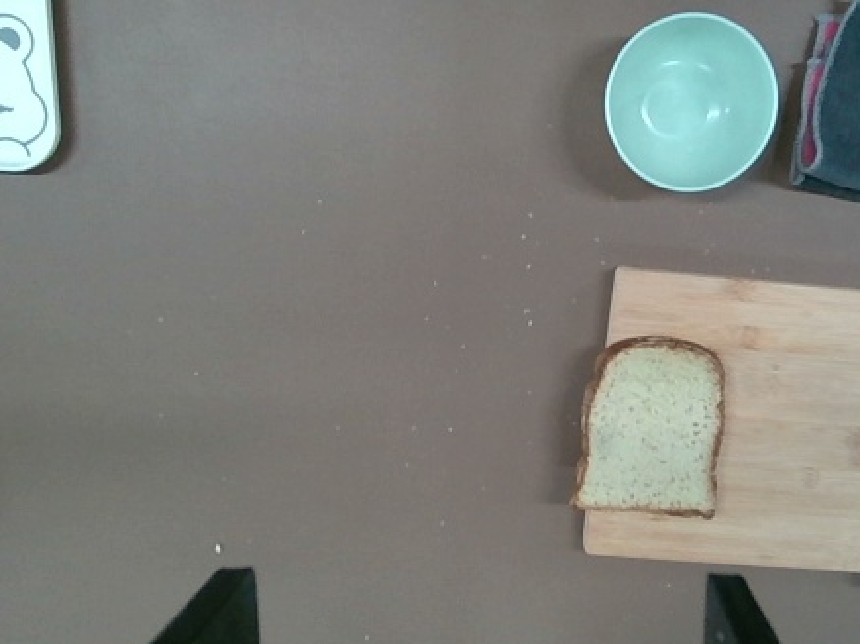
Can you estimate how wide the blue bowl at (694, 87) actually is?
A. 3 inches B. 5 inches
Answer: B
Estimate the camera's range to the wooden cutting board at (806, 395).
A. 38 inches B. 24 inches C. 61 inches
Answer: B
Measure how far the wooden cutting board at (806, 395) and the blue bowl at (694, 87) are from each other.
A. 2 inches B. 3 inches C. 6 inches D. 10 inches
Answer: D
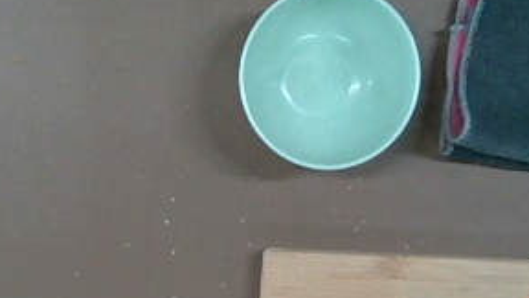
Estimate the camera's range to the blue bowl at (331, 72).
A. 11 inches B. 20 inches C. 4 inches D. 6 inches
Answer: B
